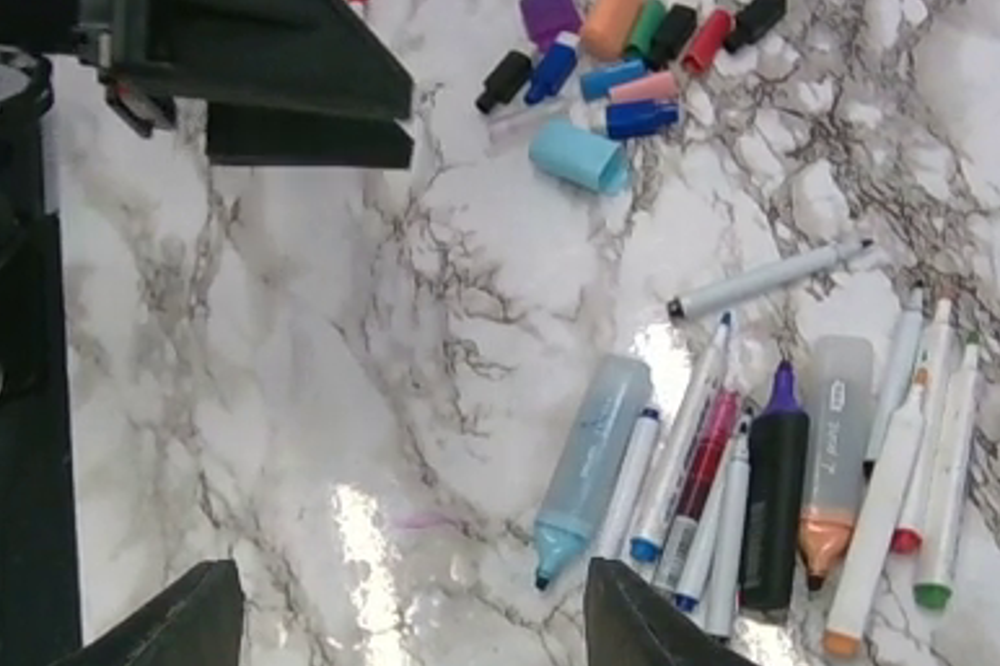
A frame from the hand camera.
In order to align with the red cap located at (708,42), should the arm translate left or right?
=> right
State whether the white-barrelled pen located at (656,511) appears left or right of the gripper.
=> right
